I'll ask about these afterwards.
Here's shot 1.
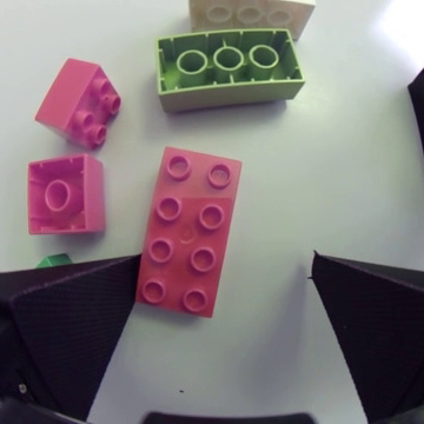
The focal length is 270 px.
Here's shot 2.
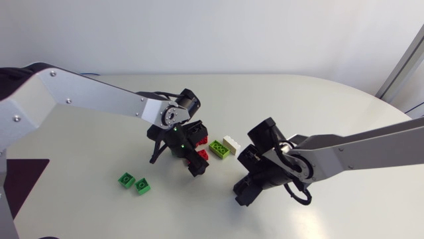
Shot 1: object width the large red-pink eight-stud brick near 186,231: 3.0 centimetres
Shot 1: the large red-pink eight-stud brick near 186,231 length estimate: 6.1 centimetres
